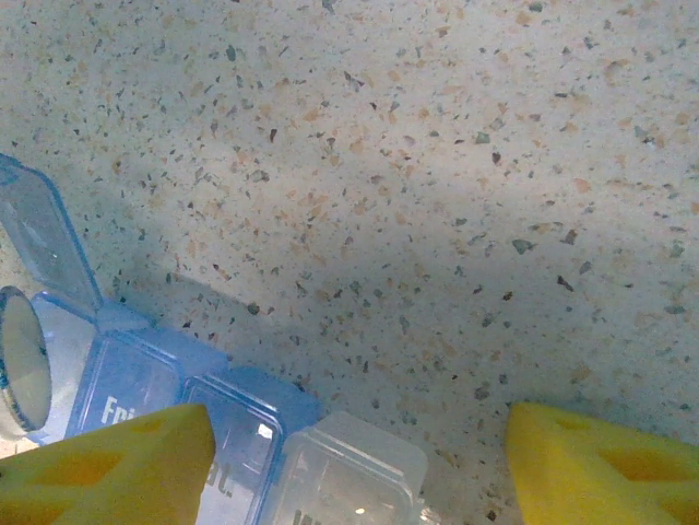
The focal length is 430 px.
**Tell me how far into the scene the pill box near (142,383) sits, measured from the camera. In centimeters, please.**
10.4 centimeters, roughly.

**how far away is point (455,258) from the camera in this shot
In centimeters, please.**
Maybe 10.1 centimeters.

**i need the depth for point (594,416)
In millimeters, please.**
Point (594,416) sits about 89 millimeters away.

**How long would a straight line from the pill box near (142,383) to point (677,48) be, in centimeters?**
Somewhere around 14.0 centimeters.

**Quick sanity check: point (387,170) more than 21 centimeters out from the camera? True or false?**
false

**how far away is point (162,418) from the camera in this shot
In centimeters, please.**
I'd say 8.2 centimeters.

